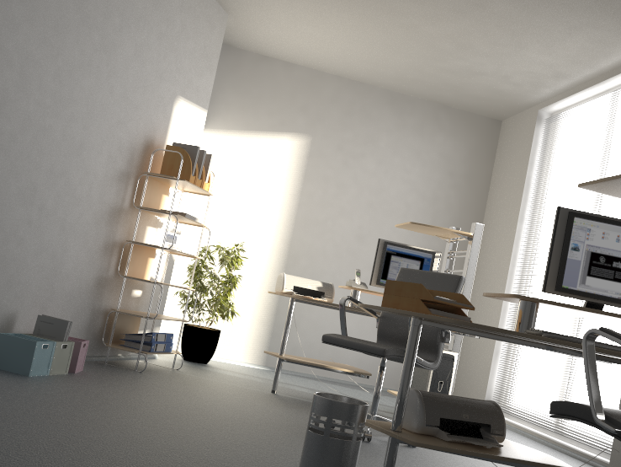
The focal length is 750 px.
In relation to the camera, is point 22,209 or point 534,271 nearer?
point 22,209

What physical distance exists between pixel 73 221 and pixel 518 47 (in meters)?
3.59

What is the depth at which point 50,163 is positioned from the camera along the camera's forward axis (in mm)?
4551

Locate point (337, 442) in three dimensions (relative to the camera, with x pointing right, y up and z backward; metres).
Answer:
(0.10, -0.74, -2.61)

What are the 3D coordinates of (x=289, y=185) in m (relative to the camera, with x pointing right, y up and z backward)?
(-0.20, 0.47, -7.36)

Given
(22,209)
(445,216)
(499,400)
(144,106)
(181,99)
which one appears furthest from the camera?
(445,216)

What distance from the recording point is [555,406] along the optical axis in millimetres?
2325

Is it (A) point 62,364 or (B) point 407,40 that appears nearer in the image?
(A) point 62,364

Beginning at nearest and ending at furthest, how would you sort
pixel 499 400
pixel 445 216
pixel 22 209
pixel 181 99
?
pixel 22 209, pixel 181 99, pixel 499 400, pixel 445 216

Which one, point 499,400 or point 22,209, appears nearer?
point 22,209

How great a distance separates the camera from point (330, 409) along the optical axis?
8.63 ft

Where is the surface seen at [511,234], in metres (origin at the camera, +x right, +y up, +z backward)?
(1.91, -0.01, -7.02)

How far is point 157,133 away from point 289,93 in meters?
2.05

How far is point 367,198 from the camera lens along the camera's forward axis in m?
7.50

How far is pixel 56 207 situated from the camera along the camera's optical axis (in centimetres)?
468

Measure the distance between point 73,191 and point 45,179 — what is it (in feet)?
0.98

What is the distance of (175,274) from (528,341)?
15.9 ft

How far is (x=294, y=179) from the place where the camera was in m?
7.37

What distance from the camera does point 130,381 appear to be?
4.68m

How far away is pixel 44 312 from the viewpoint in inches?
186

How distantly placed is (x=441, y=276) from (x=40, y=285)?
2.47m

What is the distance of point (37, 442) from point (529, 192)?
538cm

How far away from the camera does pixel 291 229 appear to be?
7338 millimetres
